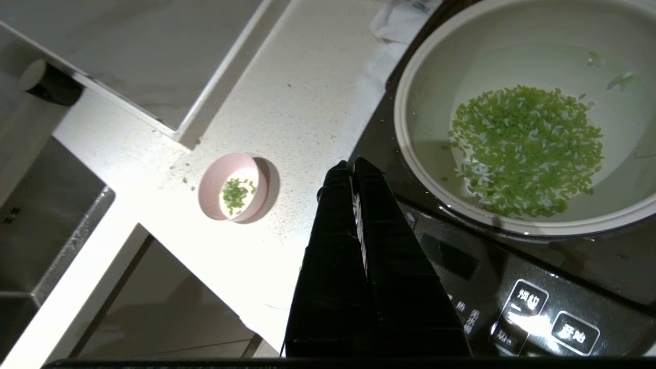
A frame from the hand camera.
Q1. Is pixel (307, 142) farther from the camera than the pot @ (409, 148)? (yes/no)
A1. yes

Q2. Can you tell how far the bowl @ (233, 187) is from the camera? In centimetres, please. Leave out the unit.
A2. 57.5

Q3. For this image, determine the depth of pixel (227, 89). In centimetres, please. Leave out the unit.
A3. 66.1

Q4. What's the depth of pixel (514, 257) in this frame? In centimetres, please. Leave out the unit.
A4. 21.1

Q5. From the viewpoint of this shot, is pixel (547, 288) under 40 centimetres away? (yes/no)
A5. yes

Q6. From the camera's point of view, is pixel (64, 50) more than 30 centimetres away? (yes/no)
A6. yes

